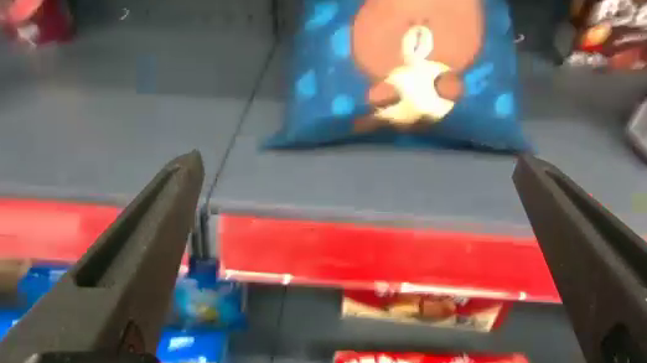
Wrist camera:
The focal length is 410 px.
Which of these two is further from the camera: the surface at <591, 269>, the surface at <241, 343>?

surface at <241, 343>

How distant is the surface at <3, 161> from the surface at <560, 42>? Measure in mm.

501

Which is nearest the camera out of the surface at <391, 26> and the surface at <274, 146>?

surface at <391, 26>

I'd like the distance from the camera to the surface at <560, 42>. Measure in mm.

408

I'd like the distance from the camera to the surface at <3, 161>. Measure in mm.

290

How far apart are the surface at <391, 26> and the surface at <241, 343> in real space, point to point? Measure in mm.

516

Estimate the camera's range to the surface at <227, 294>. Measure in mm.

552

